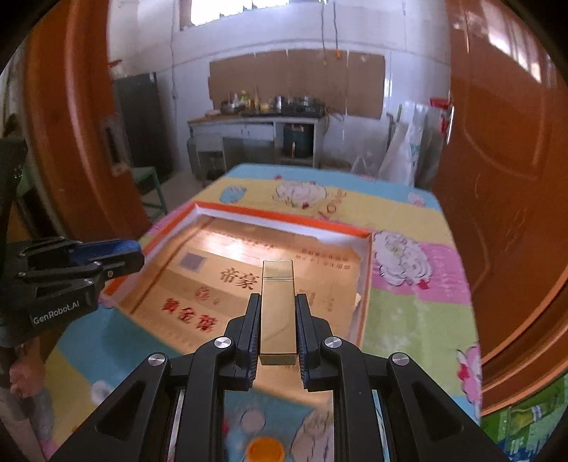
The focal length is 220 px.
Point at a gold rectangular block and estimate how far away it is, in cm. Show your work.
Location: (278, 313)
Edge pixels: (261, 312), (295, 312)
Apparent size = 295 - 261 = 34 px
True size ≈ 1.7 cm
Distance from the camera = focal length * true size / apparent size = 220 * 1.7 / 34 = 11.0 cm
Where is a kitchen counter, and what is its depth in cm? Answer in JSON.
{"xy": [256, 121], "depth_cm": 153.7}
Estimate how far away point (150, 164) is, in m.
2.244
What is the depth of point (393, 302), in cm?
23.3
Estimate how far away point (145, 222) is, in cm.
35.8
